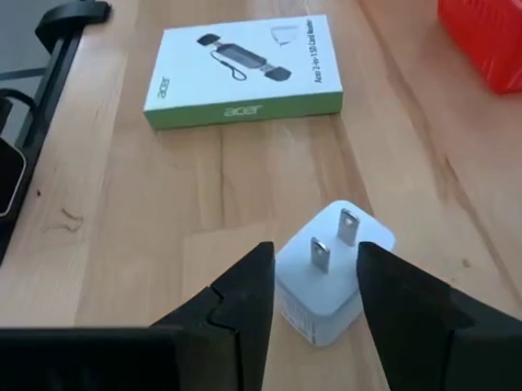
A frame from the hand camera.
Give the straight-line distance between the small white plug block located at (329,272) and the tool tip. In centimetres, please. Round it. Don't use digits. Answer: One centimetre.
